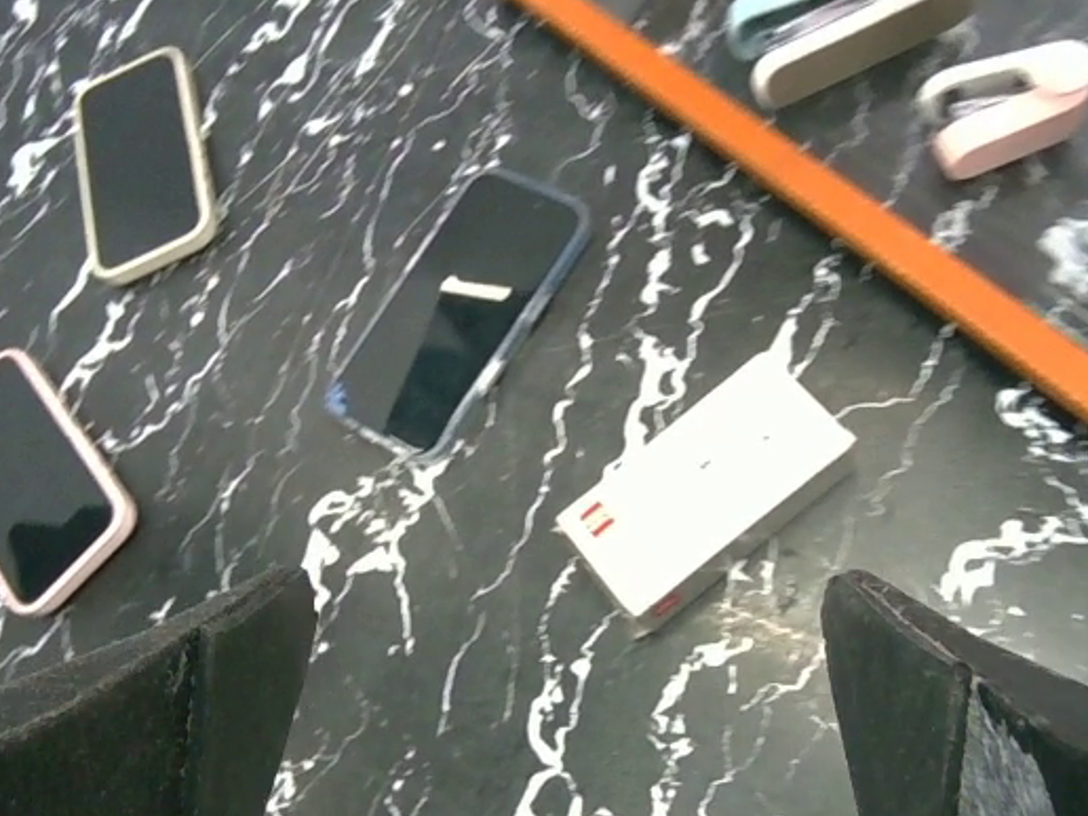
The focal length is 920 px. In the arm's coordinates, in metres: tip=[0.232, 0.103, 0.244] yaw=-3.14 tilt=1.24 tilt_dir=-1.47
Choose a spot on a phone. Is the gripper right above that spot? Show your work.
Phone: at (41, 502)
Going straight down, the gripper lands at: (742, 721)
Offset right in the picture ≈ -0.358 m
Offset up in the picture ≈ 0.120 m
Picture right, in the arm's axes = (cos(yaw), sin(yaw)) = (cos(-3.14), sin(-3.14)) = (-1.000, -0.002)
Picture up, in the arm's axes = (-sin(yaw), cos(yaw)) = (0.002, -1.000)
Move = offset right × picture right + offset up × picture up = -0.358 × (-1.000, -0.002) + 0.120 × (0.002, -1.000) = (0.358, -0.119) m
Target = tip + move = (0.232, 0.103) + (0.358, -0.119) = (0.590, -0.016) m
Distance to move = √(0.358² + (-0.119)²) = 0.377 m
Lined up (within 0.02 m)? 0.377 ≥ 0.02, so no
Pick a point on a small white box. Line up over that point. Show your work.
Small white box: at (749, 458)
Going straight down, the gripper lands at: (742, 721)
Offset right in the picture ≈ 0.012 m
Offset up in the picture ≈ 0.097 m
Picture right, in the arm's axes = (cos(yaw), sin(yaw)) = (cos(-3.14), sin(-3.14)) = (-1.000, -0.002)
Picture up, in the arm's axes = (-sin(yaw), cos(yaw)) = (0.002, -1.000)
Move = offset right × picture right + offset up × picture up = 0.012 × (-1.000, -0.002) + 0.097 × (0.002, -1.000) = (-0.012, -0.097) m
Target = tip + move = (0.232, 0.103) + (-0.012, -0.097) = (0.220, 0.006) m
Distance to move = √((-0.012)² + (-0.097)²) = 0.098 m
Lined up already (within 0.02 m)? 0.098 ≥ 0.02, so no
